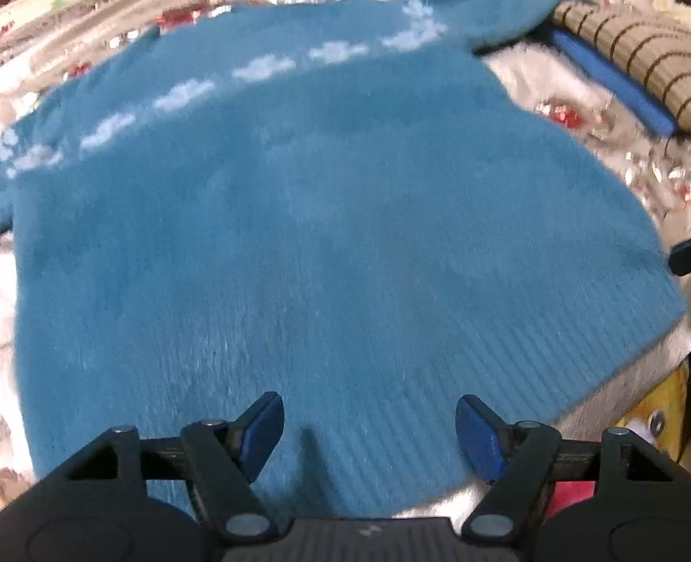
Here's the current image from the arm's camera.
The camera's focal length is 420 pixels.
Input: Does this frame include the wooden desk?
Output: no
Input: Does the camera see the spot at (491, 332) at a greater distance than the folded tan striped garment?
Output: no
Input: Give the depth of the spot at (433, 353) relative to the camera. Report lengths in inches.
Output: 7.8
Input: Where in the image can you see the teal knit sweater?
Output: (312, 231)
